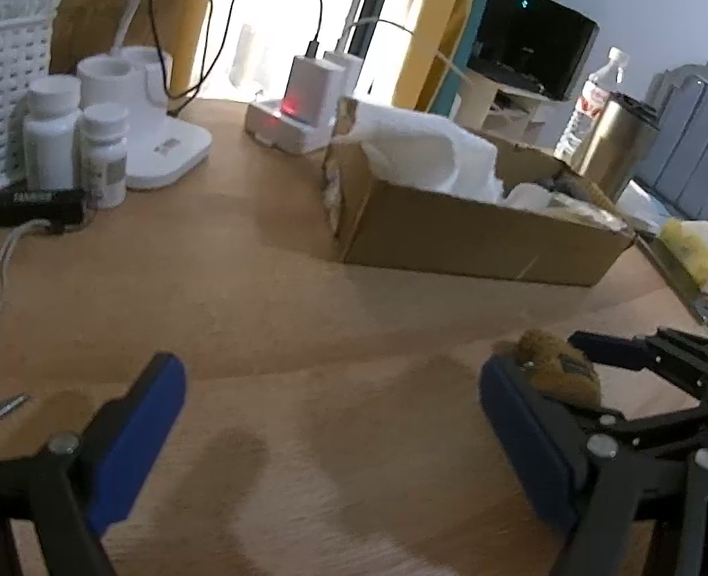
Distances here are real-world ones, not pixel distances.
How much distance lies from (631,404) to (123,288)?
34.1cm

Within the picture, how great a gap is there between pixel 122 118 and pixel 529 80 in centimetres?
185.4

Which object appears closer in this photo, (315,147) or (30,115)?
(30,115)

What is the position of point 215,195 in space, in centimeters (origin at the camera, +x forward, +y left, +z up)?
(27.2, 9.7, 6.4)

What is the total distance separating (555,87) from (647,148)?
5.020 feet

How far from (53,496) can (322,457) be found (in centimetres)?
12.3

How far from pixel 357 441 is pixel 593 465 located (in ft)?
0.396

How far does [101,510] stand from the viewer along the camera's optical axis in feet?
0.197

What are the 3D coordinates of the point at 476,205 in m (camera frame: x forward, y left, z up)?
(0.236, -0.073, 0.048)

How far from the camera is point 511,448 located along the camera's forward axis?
9.3 cm

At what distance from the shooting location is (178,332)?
185 mm

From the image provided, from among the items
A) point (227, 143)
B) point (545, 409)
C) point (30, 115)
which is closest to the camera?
point (545, 409)

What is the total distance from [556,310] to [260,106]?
0.318 metres

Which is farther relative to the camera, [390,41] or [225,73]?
[225,73]

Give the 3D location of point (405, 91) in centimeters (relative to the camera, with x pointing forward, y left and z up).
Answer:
(102.5, -14.6, 52.7)

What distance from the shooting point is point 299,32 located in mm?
1488

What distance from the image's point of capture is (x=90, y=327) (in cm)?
16.6

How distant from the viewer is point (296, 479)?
0.154 metres

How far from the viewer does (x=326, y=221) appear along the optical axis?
0.291 m

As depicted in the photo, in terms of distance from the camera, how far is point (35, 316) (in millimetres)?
156

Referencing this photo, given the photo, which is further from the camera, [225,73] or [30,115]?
[225,73]

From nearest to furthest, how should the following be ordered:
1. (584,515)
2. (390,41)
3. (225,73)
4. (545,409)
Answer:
(584,515)
(545,409)
(390,41)
(225,73)

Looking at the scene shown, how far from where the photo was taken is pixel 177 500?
130mm
